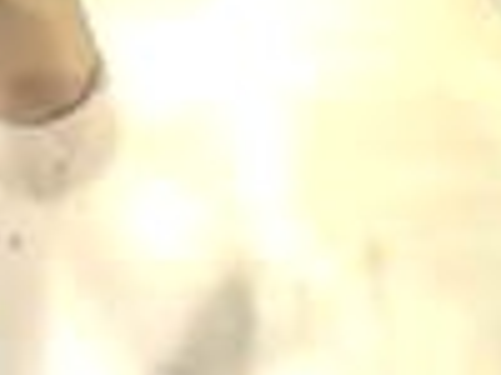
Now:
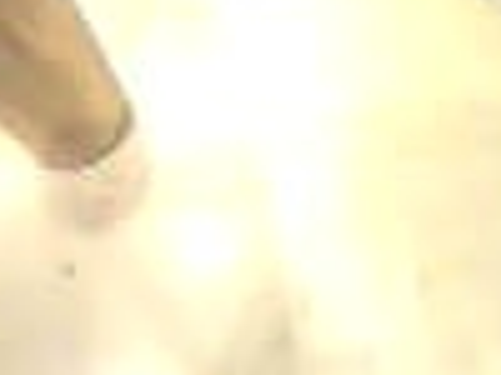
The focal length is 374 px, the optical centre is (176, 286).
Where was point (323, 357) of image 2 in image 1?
[282, 356]
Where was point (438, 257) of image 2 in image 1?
[413, 262]
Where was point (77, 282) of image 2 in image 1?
[23, 252]
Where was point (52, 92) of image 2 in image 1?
[12, 35]
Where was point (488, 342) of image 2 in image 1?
[455, 355]
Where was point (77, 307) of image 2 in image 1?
[20, 281]
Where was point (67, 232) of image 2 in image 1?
[17, 197]
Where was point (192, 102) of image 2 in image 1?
[168, 68]
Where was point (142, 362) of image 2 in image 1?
[87, 347]
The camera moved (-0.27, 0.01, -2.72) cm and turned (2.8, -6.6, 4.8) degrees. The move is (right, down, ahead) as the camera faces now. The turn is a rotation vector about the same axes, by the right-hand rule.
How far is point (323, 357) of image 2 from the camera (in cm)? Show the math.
Match in image 1: (282, 356)
Lens distortion: too large to triangulate
Depth by eye ≈ 27.6 cm
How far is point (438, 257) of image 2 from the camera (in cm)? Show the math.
Match in image 1: (413, 262)
Lens distortion: too large to triangulate
Depth by eye ≈ 26.8 cm
